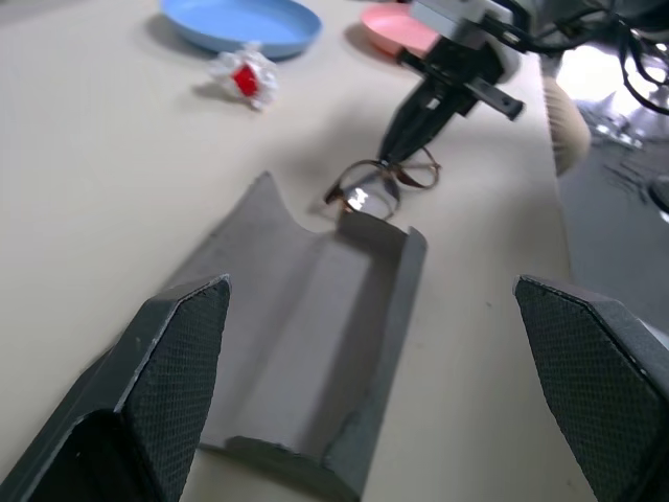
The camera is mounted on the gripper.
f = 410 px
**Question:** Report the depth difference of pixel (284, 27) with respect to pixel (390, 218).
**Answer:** My estimate is 22.4 centimeters.

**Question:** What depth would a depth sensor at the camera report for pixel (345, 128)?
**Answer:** It's roughly 37.9 centimeters from the lens.

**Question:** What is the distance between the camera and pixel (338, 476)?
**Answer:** Approximately 15.1 centimeters.

